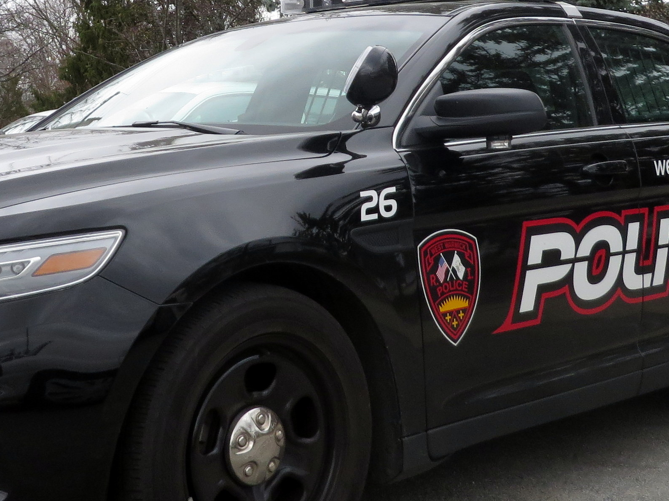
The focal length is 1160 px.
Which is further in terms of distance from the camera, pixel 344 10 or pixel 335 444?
pixel 344 10

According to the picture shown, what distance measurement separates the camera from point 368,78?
3141 mm

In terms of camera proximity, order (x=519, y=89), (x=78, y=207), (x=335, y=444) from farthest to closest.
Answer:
(x=519, y=89) → (x=335, y=444) → (x=78, y=207)

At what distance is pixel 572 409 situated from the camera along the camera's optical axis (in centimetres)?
370

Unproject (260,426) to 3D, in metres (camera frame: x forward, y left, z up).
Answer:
(2.76, 0.18, -0.42)

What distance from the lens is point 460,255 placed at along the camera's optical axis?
327 centimetres

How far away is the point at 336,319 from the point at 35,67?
32952 millimetres

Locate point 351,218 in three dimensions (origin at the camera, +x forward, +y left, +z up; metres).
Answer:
(2.98, -0.04, 0.08)

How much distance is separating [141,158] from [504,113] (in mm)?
1039

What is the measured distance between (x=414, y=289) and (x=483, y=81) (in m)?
0.86

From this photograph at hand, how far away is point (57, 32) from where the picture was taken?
2857cm

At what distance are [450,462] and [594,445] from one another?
2.11 ft

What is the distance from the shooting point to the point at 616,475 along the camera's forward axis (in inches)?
159

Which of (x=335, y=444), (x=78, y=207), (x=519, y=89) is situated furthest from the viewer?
(x=519, y=89)

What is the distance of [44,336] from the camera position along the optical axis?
2350 millimetres

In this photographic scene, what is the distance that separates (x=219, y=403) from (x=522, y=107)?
1229mm

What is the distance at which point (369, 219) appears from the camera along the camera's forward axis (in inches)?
119

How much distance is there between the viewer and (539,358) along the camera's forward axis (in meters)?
3.55

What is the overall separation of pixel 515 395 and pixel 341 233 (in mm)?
879

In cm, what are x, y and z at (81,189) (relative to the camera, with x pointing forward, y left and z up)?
(259, 57, 14)

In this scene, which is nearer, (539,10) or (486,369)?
(486,369)

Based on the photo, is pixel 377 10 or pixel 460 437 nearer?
pixel 460 437

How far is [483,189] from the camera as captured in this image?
337cm
